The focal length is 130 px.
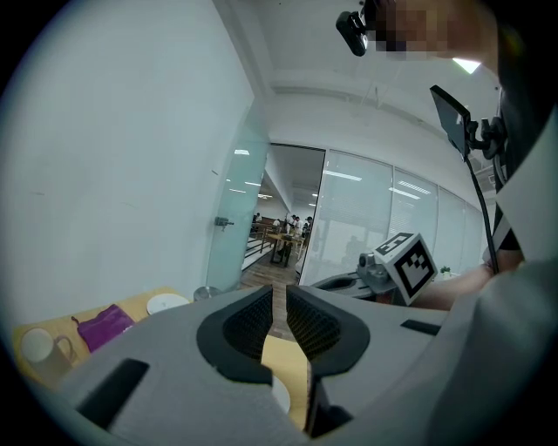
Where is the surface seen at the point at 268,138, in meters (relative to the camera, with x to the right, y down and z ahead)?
(-0.161, -1.247, 1.805)

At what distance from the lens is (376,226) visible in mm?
1627

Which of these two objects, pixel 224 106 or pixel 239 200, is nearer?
pixel 224 106

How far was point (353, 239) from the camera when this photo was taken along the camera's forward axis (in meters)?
1.673

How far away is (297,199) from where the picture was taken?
320.8cm

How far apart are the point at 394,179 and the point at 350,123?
3.744ft

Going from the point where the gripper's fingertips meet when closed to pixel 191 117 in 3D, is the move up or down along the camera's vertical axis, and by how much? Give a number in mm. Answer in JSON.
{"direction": "up", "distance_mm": 722}

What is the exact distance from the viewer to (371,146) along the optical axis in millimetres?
1665

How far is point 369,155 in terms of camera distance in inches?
65.69

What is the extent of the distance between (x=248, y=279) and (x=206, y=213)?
165.7 centimetres

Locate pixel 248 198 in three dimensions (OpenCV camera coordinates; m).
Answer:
(-0.386, -0.289, 1.621)

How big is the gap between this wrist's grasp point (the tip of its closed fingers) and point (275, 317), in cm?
172.7

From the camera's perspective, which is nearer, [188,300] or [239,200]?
[188,300]

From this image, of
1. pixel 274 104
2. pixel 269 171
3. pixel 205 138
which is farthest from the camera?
pixel 269 171

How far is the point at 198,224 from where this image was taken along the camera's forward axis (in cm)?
96.2

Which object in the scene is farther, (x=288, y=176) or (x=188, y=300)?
(x=288, y=176)

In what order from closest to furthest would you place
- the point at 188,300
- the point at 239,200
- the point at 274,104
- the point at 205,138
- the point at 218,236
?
the point at 188,300 < the point at 205,138 < the point at 218,236 < the point at 239,200 < the point at 274,104

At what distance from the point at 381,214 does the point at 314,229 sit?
1.020m

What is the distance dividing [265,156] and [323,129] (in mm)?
1041

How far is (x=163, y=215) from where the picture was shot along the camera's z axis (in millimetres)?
637

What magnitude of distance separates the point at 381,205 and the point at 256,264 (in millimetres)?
2805

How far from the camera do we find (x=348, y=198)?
5.610 ft

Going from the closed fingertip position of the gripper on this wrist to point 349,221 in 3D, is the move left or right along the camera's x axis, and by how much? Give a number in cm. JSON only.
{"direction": "right", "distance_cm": 95.1}

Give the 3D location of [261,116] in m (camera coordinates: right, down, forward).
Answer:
(-0.224, -1.277, 1.347)

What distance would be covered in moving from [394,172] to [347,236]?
130.6cm

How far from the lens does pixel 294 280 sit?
2615 millimetres

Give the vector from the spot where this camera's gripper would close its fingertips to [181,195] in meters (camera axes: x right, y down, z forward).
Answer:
(-0.654, -0.223, 0.638)
